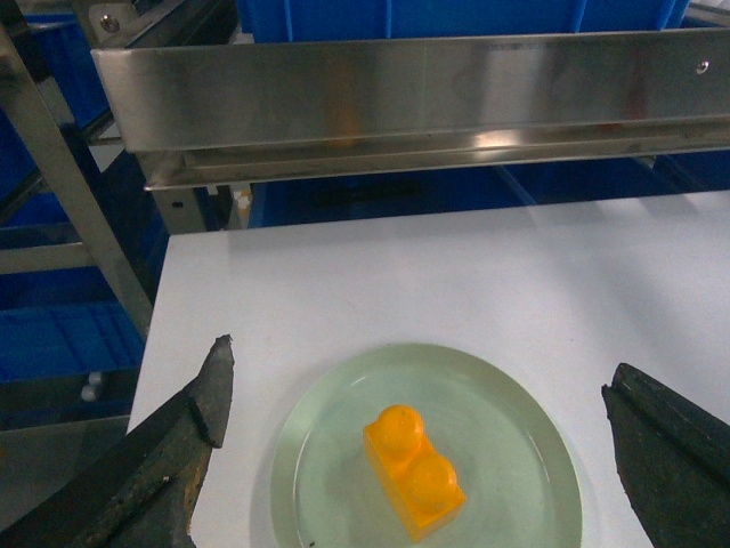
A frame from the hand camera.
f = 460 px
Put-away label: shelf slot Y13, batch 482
I'd like to know how much farther the spot at x=154, y=348 is than the yellow block located at x=413, y=470 from where the camera is. No need to be exact.

4in.

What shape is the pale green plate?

Round

How far from the metal rack post located at x=83, y=206 is the yellow block located at x=413, y=470? No need to be exact.

17in.

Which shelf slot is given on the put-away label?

The label gives shelf slot Y13.

Please tell me the depth of the metal rack post located at x=83, y=206 as seen from the camera. No need to be exact.

19in.

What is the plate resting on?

A flat white surface

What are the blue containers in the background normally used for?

Storing or carrying things

